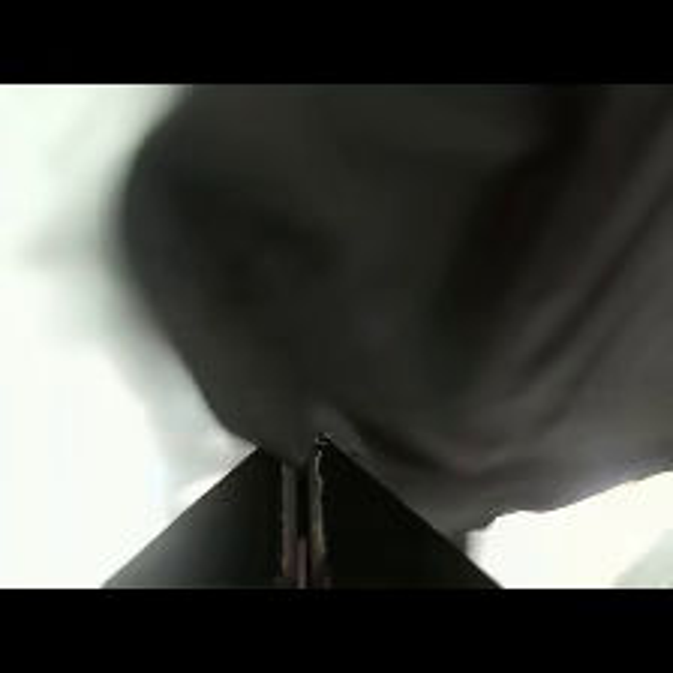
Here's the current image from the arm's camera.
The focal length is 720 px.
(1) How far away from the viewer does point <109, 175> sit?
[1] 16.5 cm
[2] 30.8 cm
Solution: 1
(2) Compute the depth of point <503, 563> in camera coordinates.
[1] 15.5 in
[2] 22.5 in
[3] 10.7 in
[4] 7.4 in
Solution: 1
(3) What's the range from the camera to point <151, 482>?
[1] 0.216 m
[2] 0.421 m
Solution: 1
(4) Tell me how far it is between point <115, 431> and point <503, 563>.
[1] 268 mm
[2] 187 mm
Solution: 1
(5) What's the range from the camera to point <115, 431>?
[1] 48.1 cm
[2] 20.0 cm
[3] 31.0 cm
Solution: 2
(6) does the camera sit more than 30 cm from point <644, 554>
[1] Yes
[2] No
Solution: 1
